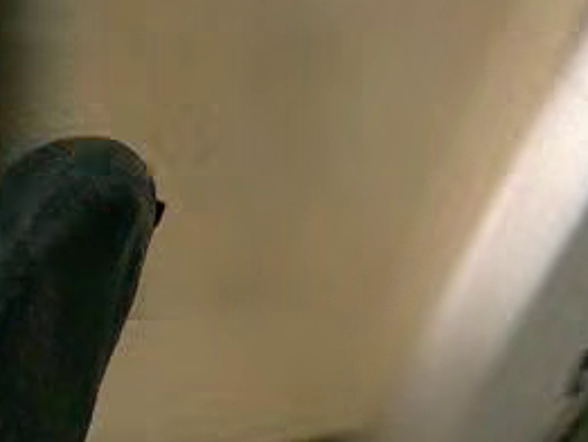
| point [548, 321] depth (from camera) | 76.4 cm |
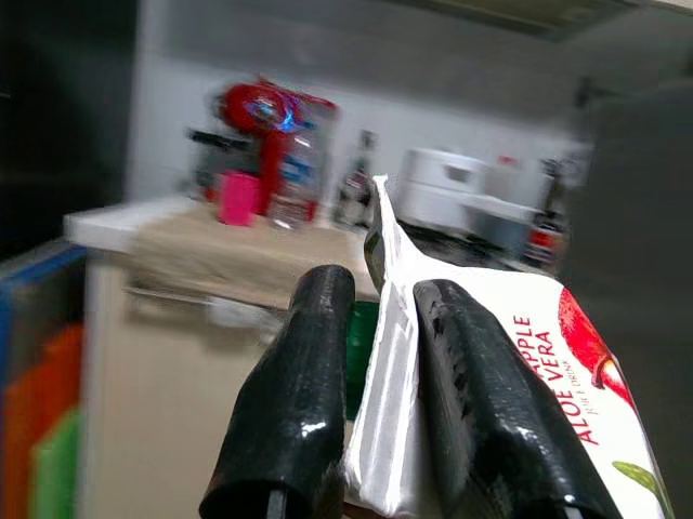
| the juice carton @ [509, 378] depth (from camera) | 6.2 cm |
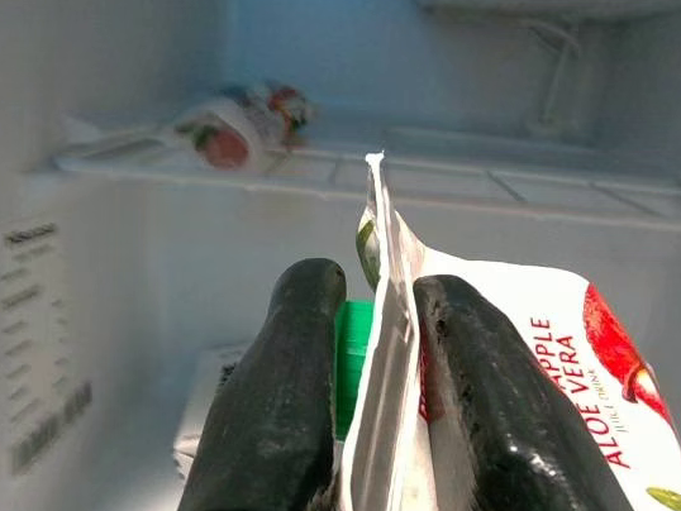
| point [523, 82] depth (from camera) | 41.4 cm |
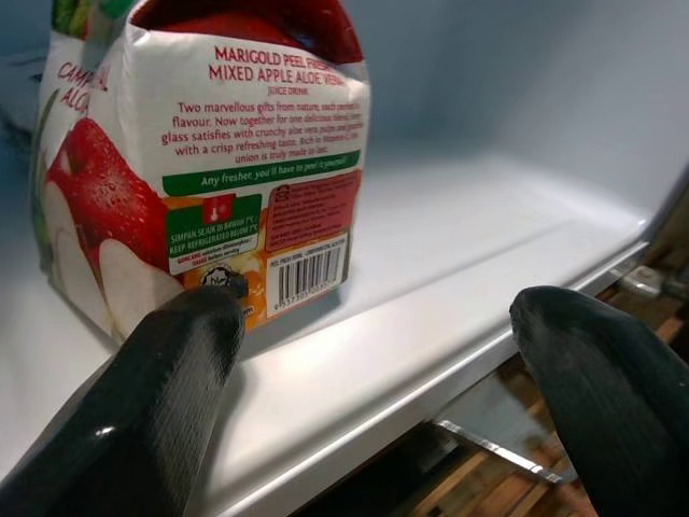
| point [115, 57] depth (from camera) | 8.5 cm |
